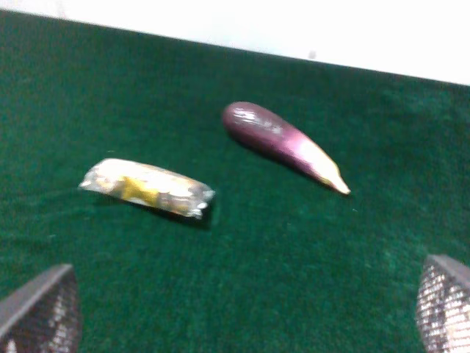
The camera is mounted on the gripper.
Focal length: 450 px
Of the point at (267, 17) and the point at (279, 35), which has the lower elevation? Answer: point at (279, 35)
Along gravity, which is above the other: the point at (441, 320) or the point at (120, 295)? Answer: point at (441, 320)
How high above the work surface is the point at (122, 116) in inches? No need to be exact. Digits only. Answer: 0
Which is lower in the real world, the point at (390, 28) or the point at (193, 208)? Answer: point at (193, 208)
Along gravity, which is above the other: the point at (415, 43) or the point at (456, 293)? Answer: point at (456, 293)
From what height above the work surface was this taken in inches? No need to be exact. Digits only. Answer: 15
